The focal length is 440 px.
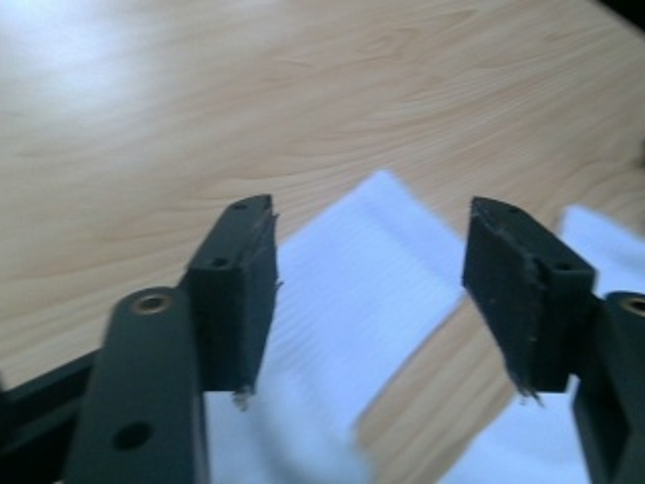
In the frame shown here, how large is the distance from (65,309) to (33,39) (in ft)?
0.502

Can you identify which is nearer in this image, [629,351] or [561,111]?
[629,351]

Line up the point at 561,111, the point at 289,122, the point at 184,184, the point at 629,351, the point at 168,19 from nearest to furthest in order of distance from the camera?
1. the point at 629,351
2. the point at 184,184
3. the point at 289,122
4. the point at 168,19
5. the point at 561,111

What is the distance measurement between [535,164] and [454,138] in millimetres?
52

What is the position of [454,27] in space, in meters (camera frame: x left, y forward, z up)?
(-0.099, 0.323, 0.161)

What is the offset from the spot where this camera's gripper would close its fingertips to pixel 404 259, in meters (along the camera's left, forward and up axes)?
(-0.021, 0.083, -0.006)

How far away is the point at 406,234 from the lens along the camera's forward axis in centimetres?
20.3

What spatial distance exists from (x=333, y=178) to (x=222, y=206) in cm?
5.7

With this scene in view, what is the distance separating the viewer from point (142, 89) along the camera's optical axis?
0.224 m

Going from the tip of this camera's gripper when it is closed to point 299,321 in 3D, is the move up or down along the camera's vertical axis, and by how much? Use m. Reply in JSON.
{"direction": "down", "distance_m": 0.028}

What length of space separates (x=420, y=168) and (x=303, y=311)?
111 millimetres

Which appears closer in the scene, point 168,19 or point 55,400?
point 55,400

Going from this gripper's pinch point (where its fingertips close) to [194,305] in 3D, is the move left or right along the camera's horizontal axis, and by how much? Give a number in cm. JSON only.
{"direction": "left", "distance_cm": 3.8}

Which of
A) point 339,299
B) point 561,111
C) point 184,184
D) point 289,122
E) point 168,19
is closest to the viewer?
point 339,299

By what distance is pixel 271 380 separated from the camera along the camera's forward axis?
155 mm

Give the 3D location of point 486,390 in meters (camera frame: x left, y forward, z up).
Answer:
(-0.067, 0.175, -0.060)

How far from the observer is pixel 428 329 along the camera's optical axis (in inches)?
7.18

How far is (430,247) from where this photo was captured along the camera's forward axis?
0.203 meters

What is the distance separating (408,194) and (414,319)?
0.070m

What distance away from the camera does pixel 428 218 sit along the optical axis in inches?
8.49

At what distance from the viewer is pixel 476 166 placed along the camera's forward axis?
0.803 feet

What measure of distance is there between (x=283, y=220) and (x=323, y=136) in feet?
0.198

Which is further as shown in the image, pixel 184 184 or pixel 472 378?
pixel 184 184

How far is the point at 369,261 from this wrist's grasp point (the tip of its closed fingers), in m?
0.078

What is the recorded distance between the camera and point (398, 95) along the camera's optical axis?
26.4 cm

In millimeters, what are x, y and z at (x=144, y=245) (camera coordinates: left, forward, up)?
(71, 179, -1)

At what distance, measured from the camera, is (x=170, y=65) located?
237mm
